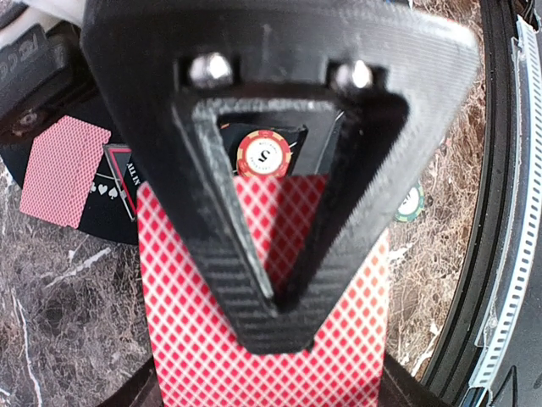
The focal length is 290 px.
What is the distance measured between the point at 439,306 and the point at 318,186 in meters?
0.26

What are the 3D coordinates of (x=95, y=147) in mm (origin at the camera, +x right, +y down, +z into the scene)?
(-143, -48, 216)

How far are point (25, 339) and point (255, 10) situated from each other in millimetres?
342

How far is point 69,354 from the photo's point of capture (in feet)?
0.69

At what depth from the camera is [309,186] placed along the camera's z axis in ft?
0.20

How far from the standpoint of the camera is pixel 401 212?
22.8cm

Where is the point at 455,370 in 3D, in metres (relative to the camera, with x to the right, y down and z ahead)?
(0.210, 0.181, 0.234)

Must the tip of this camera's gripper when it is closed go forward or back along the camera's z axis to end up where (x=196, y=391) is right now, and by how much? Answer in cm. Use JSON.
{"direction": "back", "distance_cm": 2.6}

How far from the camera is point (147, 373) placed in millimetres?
68

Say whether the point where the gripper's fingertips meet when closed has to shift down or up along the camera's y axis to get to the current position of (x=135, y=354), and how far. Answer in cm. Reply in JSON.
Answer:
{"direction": "down", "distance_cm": 7.8}

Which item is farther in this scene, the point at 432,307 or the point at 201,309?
the point at 432,307

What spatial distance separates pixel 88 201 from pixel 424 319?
1.056ft

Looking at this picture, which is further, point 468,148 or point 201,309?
point 468,148

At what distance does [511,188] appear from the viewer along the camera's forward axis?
0.798 feet

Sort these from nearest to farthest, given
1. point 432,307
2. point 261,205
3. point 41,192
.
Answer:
point 261,205 < point 41,192 < point 432,307

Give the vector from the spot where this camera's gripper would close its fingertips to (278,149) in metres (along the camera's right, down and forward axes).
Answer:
(0.008, -0.095, 0.120)

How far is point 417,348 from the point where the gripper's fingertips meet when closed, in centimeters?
22.1

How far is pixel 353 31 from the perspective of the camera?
3.4 centimetres

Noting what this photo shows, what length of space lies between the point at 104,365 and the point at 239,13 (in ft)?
0.95

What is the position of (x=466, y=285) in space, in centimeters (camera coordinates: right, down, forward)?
(20.5, 8.1, 23.7)

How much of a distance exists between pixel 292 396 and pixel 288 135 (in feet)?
0.64

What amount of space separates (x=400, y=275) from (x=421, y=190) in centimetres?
7.7

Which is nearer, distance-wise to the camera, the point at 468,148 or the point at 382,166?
the point at 382,166

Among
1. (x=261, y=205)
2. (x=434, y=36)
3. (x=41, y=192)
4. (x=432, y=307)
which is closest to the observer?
(x=434, y=36)

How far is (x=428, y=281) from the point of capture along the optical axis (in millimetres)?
235

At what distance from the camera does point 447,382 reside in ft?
0.76

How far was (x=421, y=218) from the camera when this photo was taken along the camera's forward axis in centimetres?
23.6
